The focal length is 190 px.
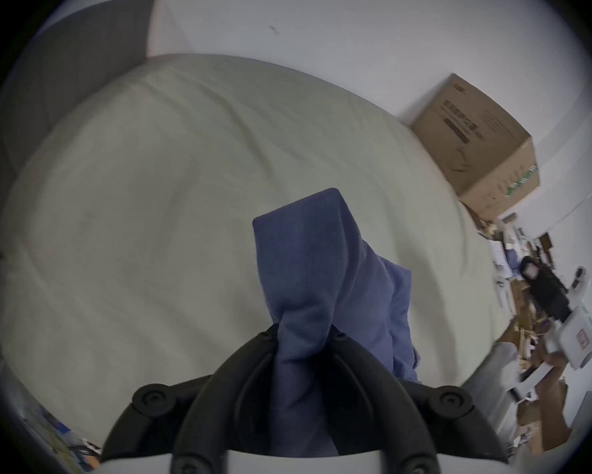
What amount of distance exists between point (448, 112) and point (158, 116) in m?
1.226

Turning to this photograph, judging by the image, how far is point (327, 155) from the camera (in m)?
0.342

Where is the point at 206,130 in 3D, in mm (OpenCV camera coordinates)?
(-151, -178, 265)

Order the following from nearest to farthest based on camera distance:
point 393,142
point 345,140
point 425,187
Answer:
point 345,140 < point 425,187 < point 393,142

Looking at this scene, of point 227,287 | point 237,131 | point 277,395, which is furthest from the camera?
point 237,131

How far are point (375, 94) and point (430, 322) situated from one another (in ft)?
3.590

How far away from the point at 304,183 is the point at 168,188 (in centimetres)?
19.0

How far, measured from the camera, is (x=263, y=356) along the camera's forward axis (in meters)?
0.075

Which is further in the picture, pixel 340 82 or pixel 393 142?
pixel 340 82

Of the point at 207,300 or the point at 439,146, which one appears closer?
the point at 207,300

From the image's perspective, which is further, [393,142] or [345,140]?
[393,142]

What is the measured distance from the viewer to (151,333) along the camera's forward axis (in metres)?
0.126

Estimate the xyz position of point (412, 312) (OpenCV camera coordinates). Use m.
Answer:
(0.175, 0.113, 0.237)

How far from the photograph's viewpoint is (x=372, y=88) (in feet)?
2.503

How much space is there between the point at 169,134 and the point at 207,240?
0.693 feet

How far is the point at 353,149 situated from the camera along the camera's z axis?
39.7cm

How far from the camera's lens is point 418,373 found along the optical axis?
0.625 ft

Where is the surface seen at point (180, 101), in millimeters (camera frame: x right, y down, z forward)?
(-247, -286, 287)

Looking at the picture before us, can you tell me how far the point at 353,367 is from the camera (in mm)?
63

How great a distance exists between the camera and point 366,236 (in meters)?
0.273

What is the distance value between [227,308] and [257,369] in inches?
4.37

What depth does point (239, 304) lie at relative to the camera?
0.559 ft

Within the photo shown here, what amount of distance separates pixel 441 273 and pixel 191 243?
43.6cm
